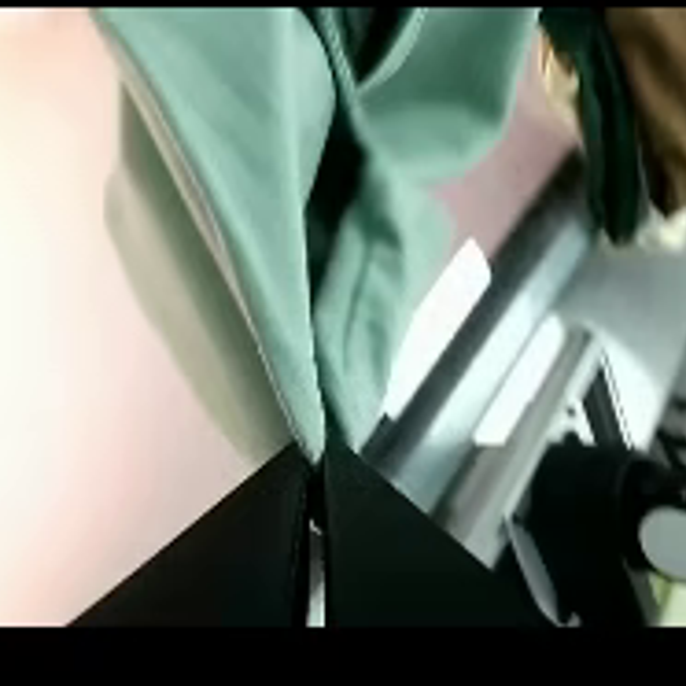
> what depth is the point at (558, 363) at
0.81 m
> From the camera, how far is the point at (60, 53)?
0.40 m
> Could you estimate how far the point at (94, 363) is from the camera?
0.42 m
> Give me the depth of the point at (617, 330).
0.92 m
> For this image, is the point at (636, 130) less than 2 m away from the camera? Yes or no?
Yes
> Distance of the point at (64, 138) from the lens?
0.40 m
